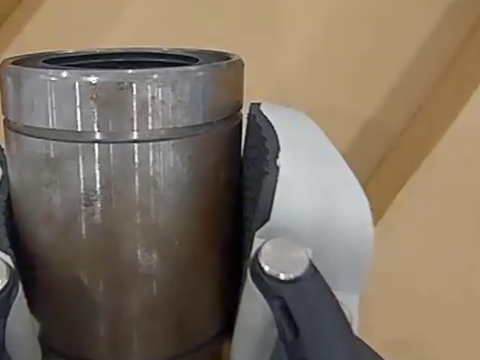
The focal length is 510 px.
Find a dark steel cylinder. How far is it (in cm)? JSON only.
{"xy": [122, 225], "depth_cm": 9.4}
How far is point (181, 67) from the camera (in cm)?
9.1
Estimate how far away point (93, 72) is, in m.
0.089
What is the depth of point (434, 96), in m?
0.223
